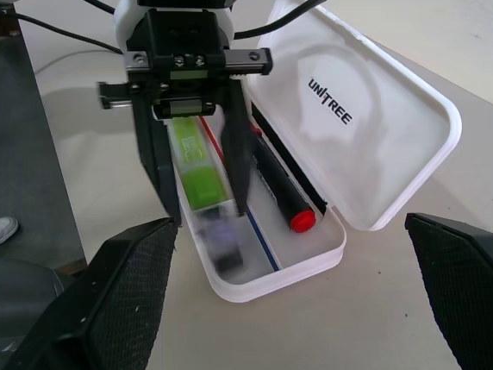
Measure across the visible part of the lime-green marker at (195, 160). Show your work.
Real size ~ 2.4 cm
Edges: (179, 167), (209, 155)
Size in the image = sqrt((209 - 179)**2 + (167 - 155)**2) = 32 px
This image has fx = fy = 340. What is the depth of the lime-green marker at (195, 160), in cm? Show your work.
Distance from the camera = focal length * real size / size in the image = 340 * 2.4 / 32 = 25.5 cm
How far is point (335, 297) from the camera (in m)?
0.206
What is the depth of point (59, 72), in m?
0.367
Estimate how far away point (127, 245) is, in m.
0.075
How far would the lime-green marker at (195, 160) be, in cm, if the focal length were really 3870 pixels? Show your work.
Distance from the camera = focal length * real size / size in the image = 3870 * 2.4 / 32 = 290.2 cm
